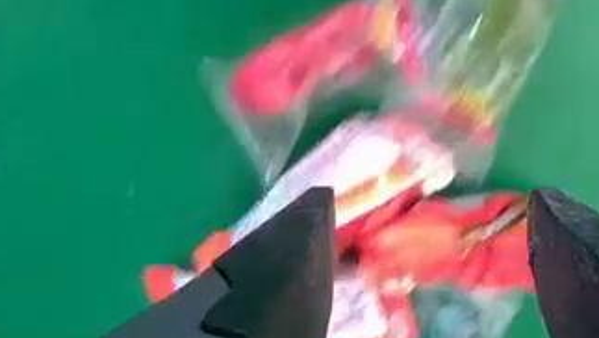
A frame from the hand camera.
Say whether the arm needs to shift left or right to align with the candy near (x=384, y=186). left
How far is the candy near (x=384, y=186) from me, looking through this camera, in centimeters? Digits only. 17.2
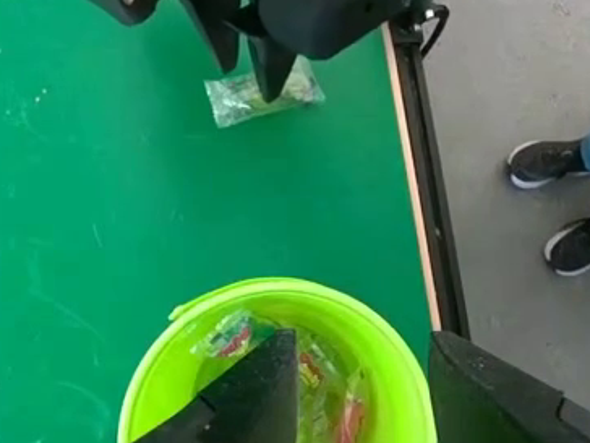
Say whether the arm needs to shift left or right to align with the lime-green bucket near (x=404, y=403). right
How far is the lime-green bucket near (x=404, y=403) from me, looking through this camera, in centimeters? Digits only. 26.7
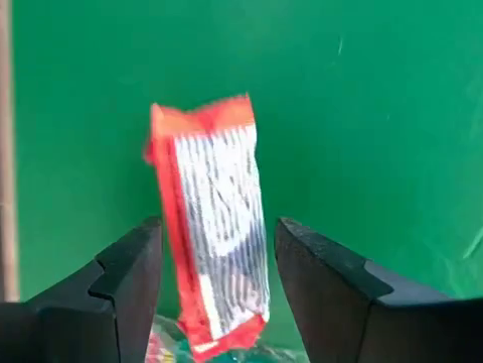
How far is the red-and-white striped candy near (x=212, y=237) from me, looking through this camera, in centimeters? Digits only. 10.5
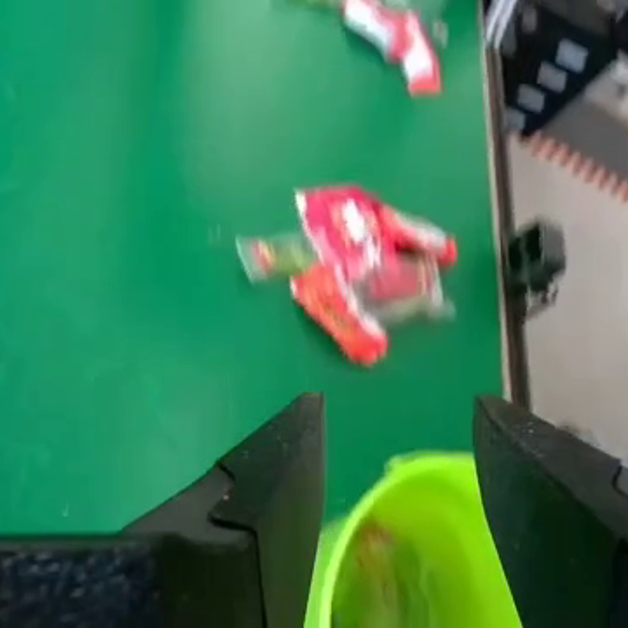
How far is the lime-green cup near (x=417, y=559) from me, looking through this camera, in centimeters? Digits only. 35.8
